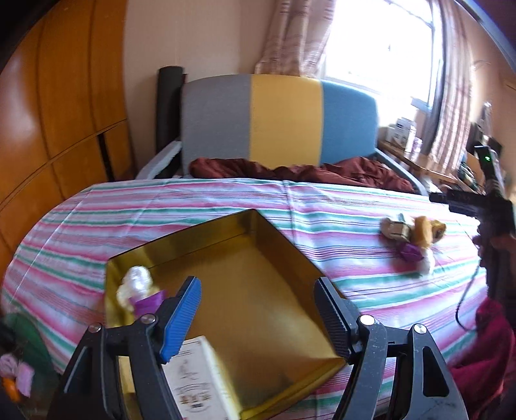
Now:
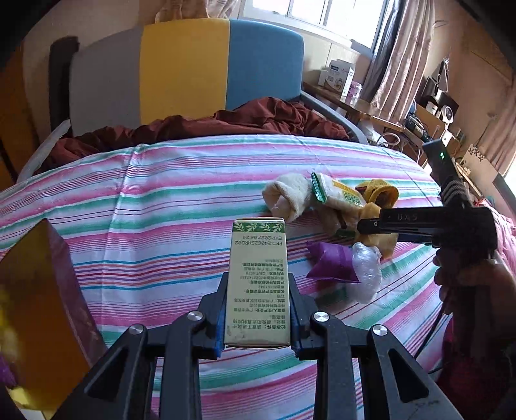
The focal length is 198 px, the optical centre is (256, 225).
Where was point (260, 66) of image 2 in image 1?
[346, 126]
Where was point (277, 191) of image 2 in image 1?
[389, 222]
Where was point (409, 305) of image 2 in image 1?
[452, 290]
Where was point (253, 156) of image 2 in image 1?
[363, 201]
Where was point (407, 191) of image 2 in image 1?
[454, 229]
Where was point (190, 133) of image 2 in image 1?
[320, 179]
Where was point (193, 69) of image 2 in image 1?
[296, 123]
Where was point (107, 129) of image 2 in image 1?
[246, 161]
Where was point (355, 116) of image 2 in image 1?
[416, 171]
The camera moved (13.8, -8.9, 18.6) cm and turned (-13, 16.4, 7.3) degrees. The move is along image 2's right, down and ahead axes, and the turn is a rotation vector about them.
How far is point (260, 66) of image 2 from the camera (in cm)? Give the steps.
In image 1: (346, 126)
Lens distortion: too large to triangulate
Depth by eye ≈ 66.5 cm
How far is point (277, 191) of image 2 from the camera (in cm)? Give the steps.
In image 1: (389, 222)
Lens distortion: too large to triangulate
Depth by eye ≈ 22.8 cm
